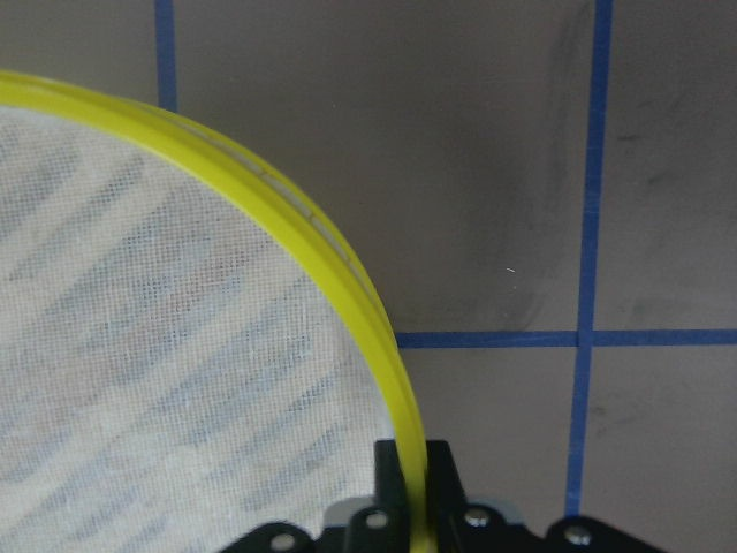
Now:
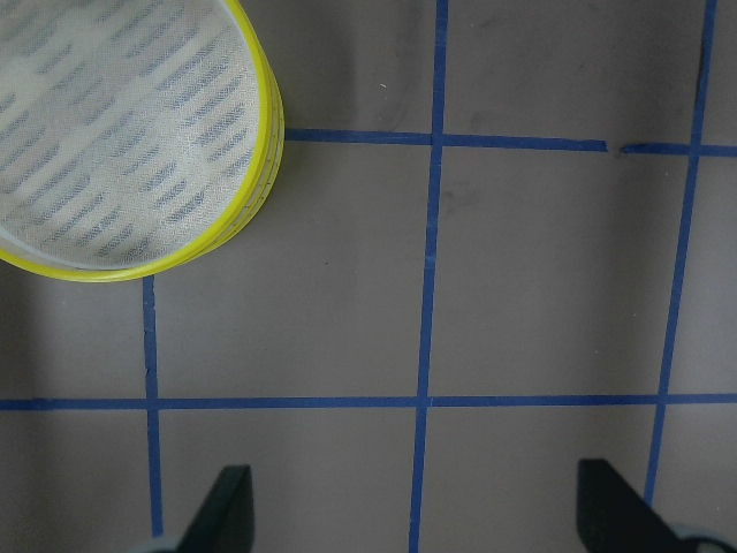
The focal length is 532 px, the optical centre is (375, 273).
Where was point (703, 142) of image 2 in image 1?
out of view
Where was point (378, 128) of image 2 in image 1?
[502, 327]
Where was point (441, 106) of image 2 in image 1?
[591, 294]
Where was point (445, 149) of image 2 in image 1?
[595, 351]
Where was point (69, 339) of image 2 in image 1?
out of view
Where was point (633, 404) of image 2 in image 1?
out of view
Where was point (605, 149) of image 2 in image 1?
out of view
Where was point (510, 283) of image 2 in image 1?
[681, 521]
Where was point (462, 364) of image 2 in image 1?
out of view
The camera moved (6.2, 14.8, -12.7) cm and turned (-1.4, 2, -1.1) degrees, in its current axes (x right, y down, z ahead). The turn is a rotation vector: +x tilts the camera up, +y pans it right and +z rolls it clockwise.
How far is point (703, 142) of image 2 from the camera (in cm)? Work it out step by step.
In image 1: out of view, so can't triangulate
Depth by eye ≈ 47.7 cm
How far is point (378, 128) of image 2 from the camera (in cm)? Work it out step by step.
In image 1: (502, 327)
Lens distortion: small
Without the rotation = (502, 327) rotated by (1.4, -2, 1.1) degrees = (481, 316)
Disparity in y = 316 - 128 = 188 px
Pixels from centre = 316 - 273 = 43 px
Depth = (focal length · move down - pixels from centre · move ahead) / disparity = (532 · 14.8 - 43 · (-12.7)) / 188 = (7873.6 - (-546.1)) / 188 = 8419.7 / 188 = 44.8 cm
